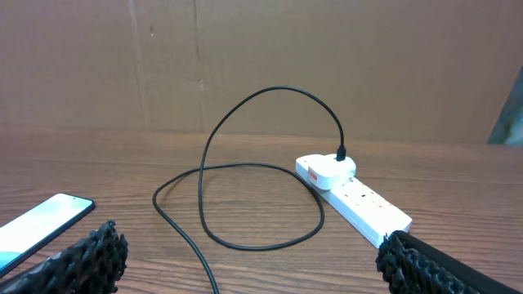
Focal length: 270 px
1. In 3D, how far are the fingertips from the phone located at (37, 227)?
~0.39 m
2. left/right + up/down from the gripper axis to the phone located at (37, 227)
left: 0.29 m, down: 0.17 m
